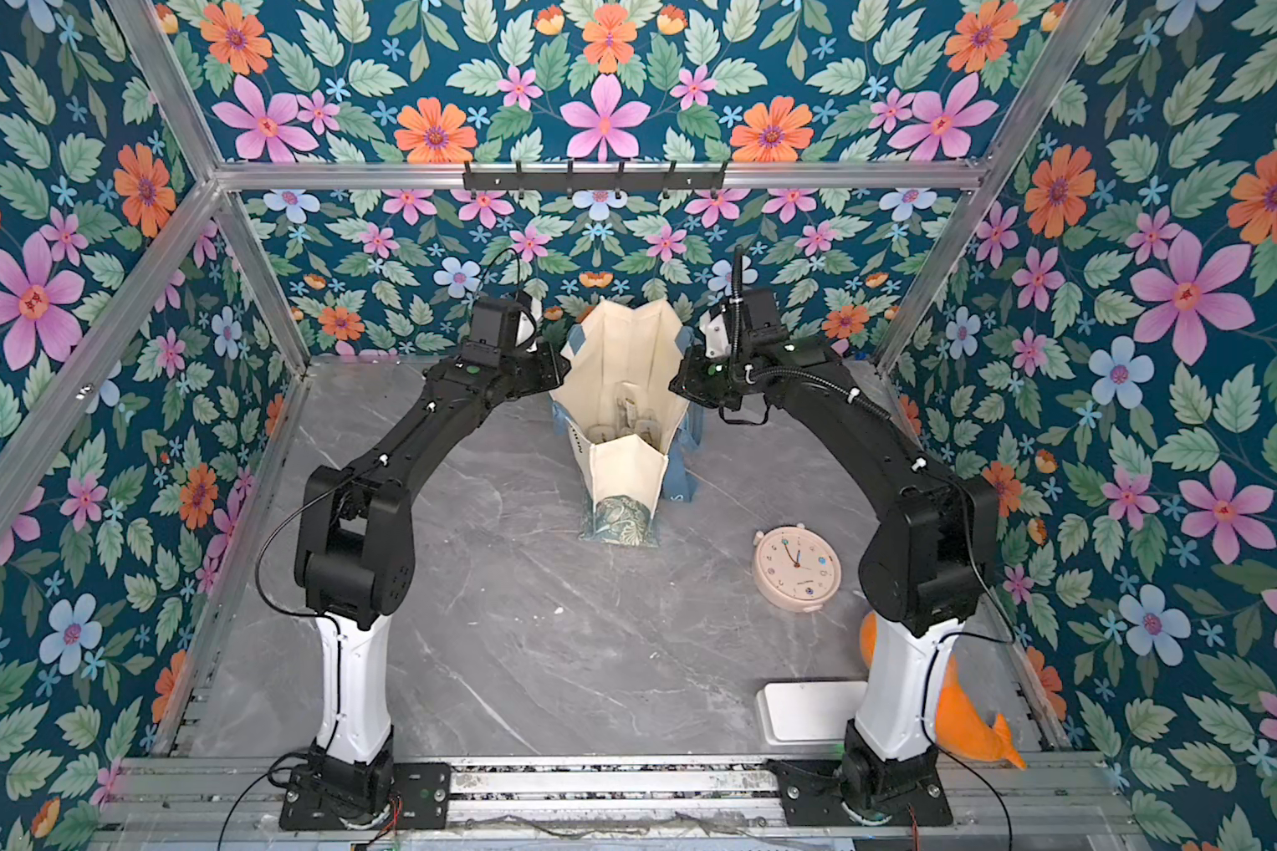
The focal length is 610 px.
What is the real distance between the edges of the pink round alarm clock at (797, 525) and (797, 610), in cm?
13.3
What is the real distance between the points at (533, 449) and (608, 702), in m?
0.438
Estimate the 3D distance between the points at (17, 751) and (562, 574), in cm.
65.7
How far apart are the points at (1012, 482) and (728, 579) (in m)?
0.457
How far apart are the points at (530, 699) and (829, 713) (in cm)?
38.9
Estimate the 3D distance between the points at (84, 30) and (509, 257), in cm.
62.4
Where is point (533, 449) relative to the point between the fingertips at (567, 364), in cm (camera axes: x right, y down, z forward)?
-5.9, 13.9, 14.8
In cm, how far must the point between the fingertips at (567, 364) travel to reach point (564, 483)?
22.2
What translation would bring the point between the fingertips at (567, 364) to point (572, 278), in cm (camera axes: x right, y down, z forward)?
1.1, -17.3, 17.7
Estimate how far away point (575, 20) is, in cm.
79.2
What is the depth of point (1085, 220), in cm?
79.4
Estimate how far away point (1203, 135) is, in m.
0.648
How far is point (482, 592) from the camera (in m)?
0.932
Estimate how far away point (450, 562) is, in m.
0.965
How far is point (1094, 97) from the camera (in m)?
0.785
